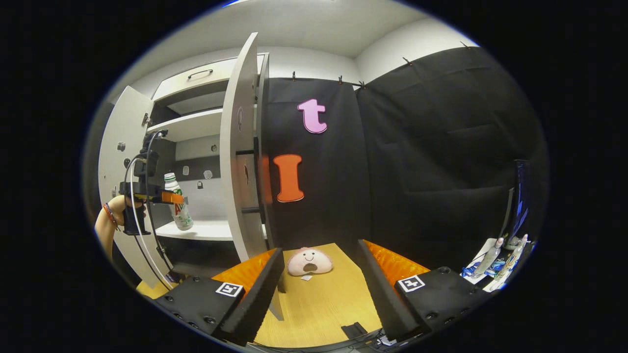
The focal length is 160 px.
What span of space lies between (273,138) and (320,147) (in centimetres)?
32.6

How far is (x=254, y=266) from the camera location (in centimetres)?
10.4

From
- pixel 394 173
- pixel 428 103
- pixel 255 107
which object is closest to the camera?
pixel 255 107

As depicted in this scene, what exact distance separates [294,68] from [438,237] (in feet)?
6.41

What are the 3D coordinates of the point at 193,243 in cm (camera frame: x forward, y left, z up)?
(63.9, 70.7, -41.8)

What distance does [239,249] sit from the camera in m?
0.20

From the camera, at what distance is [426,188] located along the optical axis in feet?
2.40

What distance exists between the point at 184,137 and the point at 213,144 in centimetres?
18.4

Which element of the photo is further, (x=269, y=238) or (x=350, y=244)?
(x=350, y=244)

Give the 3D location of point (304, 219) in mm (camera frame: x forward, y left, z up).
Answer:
(1030, 69, -300)

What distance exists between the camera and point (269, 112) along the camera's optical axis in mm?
951

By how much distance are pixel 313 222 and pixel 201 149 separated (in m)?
0.88

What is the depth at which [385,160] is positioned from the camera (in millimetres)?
1005

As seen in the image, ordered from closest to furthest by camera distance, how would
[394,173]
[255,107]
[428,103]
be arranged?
[255,107] → [428,103] → [394,173]

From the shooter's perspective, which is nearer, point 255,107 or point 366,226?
point 255,107

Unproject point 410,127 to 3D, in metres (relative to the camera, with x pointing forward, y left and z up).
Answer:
(0.780, -0.585, 0.365)

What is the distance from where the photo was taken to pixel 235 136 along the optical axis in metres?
0.22

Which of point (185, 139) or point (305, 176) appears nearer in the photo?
point (185, 139)

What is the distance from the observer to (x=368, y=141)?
44.57 inches

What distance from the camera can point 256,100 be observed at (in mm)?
441

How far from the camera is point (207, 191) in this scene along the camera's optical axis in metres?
0.70

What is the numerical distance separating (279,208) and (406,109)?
1101 mm

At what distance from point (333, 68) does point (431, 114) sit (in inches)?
53.32
